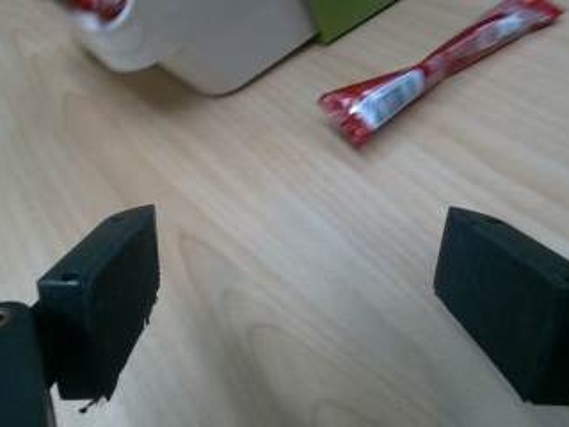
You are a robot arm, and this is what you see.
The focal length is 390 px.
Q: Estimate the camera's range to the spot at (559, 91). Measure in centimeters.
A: 18.1
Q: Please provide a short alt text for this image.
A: Two black gripper jaws are open above a wooden surface on which a red stick packet lies near a pale container.
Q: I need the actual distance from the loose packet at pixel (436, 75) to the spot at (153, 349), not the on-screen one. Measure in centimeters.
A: 15.7
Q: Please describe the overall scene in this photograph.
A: The view looks down at a light wood-grain surface, with two dark gripper jaws visible at the lower left and lower right. A shiny red packet lies towards the upper right, and part of a pale container and a green object appear along the top edge. The image is slightly blurry.
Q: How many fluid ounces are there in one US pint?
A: 16 fluid ounces
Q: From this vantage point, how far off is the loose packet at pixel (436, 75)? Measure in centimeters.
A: 17.1
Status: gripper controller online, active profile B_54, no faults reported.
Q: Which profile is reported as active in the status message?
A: B_54
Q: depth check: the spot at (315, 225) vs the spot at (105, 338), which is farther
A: spot at (315, 225)
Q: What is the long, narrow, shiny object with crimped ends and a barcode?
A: A red wrapped stick packet
